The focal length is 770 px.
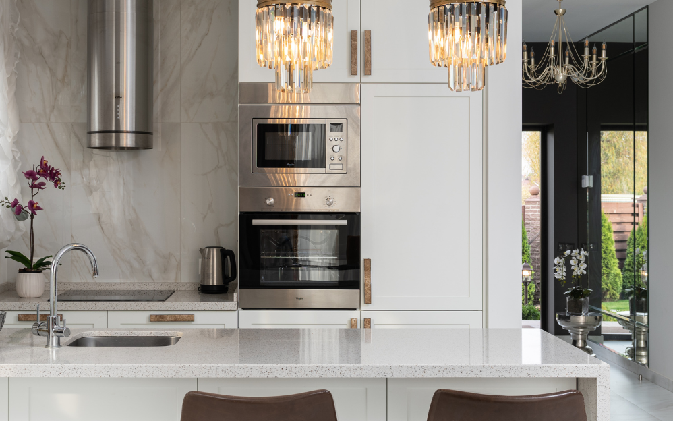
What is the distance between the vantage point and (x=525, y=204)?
7930mm

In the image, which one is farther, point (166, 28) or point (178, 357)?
point (166, 28)

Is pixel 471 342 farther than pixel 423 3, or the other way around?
pixel 423 3

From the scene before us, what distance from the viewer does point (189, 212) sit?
4314mm

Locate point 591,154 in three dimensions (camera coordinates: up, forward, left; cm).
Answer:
(50, 672, -223)

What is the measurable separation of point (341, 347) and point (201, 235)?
79.0 inches

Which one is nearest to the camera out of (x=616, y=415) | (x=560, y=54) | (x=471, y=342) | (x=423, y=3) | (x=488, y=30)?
(x=488, y=30)

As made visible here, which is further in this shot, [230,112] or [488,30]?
[230,112]

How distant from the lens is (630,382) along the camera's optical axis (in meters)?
5.79

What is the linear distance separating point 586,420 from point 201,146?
111 inches

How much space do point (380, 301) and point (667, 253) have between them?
2.77 meters

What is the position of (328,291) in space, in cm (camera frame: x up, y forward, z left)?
(-39, 376, 4)

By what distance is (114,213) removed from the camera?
431cm

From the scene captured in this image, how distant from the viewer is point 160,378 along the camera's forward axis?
7.91 feet

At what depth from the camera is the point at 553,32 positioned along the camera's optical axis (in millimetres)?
6384

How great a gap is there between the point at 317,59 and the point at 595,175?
489 cm

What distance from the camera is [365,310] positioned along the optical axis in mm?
3748

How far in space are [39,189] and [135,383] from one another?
200cm

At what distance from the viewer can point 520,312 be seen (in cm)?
367

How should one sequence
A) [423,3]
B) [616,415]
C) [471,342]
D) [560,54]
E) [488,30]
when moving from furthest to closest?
1. [560,54]
2. [616,415]
3. [423,3]
4. [471,342]
5. [488,30]

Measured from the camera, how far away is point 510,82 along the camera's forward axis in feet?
12.0

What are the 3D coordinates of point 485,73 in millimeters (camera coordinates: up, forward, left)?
(636, 3548, -693)

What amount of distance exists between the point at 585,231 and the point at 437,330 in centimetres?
469
